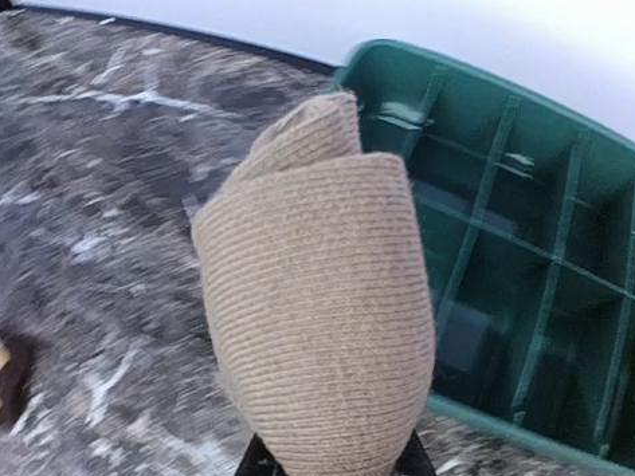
Estimate the camera's range to the point at 55,402. Measure in mm. -> 290
How far does the camera sit from the point at 478,338, in mm? -> 311
Work out how far the point at 198,51 is from the camera's viewpoint. Measure in mm. -> 439
Q: distance between the point at 3,401 and the point at 228,83, in mm? -> 342
Of the point at 105,39 and the point at 3,401, is the latter farther from the camera? Yes or no? -> No.
